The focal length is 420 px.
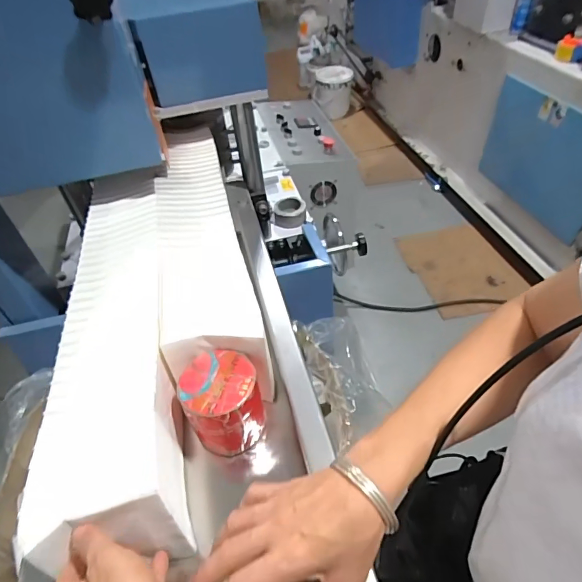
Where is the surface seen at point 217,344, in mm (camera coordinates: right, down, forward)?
(-84, 61, 479)

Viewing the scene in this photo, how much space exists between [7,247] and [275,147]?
79.0 cm

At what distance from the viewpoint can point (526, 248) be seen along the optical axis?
1838mm

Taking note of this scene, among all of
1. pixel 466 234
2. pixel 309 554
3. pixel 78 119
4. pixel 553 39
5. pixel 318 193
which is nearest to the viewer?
pixel 309 554

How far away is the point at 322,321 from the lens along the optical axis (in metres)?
0.86

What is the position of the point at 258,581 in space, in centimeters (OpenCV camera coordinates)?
(-2.2, 19.5, 28.0)

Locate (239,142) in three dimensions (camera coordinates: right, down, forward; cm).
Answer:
(-10.4, -29.8, 85.5)

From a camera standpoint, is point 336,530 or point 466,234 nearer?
point 336,530

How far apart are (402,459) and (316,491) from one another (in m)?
0.07

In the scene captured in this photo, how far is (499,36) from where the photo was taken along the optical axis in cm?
166.8

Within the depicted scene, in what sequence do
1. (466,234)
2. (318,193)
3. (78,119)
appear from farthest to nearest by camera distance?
(466,234)
(318,193)
(78,119)

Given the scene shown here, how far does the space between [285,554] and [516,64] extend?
70.21 inches

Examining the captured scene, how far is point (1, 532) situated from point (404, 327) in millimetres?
1361

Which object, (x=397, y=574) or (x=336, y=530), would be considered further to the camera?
(x=397, y=574)

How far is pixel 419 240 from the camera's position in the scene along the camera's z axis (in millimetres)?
1897

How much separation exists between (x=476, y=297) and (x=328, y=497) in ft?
5.19

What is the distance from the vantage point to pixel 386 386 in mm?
1337

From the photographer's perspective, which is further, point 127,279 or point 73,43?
point 127,279

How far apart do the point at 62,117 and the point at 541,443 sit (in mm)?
647

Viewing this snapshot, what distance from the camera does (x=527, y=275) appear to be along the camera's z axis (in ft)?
5.56

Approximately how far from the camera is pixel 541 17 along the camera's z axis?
1.52 metres

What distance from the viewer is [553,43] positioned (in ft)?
5.02

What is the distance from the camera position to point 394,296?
173.1 centimetres
